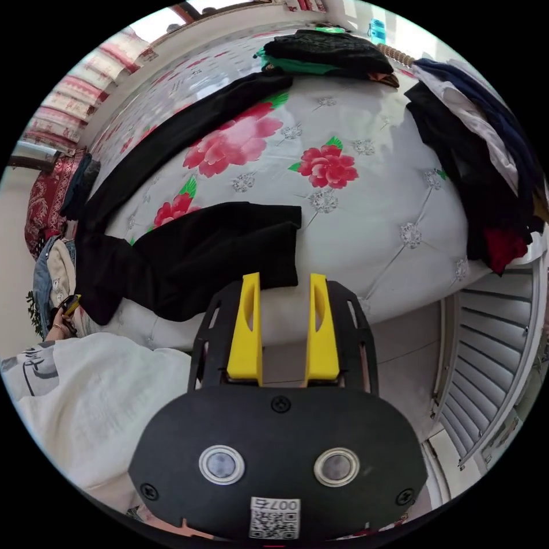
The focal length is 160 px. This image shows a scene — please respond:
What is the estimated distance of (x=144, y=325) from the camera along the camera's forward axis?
10.47 inches

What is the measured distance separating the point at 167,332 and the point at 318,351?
11.52 inches

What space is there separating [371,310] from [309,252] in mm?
113

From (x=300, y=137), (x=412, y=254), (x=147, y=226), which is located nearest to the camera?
(x=412, y=254)

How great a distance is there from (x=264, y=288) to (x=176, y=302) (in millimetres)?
155

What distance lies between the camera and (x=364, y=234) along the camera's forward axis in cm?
18.3

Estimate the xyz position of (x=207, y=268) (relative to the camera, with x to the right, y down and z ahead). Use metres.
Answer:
(-0.094, -0.008, 0.213)

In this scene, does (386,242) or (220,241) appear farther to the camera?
(220,241)

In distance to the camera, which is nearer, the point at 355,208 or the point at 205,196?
the point at 355,208

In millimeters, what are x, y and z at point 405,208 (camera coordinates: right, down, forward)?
(179, -92, 167)

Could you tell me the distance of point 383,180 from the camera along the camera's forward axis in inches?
6.91

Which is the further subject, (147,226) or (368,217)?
(147,226)

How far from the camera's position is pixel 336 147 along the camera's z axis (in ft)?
0.631

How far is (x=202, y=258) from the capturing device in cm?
21.5

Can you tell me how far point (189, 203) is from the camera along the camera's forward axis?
9.84 inches

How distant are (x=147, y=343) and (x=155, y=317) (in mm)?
80

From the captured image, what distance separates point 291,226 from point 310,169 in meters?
0.100

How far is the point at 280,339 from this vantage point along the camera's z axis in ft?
0.683

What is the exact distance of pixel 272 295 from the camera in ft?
0.684

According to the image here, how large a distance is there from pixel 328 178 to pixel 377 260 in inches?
5.10

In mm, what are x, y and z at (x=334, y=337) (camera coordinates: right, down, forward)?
(29, 30, 71)

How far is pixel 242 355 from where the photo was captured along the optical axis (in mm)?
66

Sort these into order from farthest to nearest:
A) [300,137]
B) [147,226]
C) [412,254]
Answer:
[147,226] → [300,137] → [412,254]
